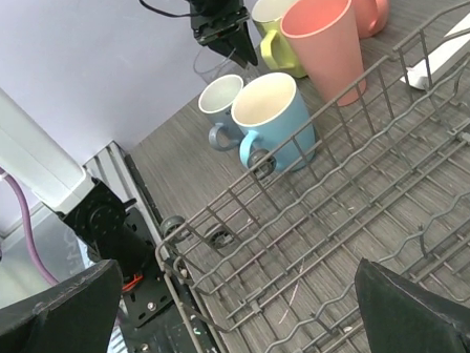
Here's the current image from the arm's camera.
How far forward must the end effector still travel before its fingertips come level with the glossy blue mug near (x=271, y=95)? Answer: approx. 35.5 centimeters
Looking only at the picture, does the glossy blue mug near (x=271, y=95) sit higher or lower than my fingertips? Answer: higher
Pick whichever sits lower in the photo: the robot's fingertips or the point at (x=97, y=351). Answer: the point at (x=97, y=351)
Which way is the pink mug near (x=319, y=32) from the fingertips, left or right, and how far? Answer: 8.6 centimeters right
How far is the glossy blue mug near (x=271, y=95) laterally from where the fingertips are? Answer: 3.6 centimeters right
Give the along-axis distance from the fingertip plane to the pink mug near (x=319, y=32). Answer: approx. 36.6 centimeters
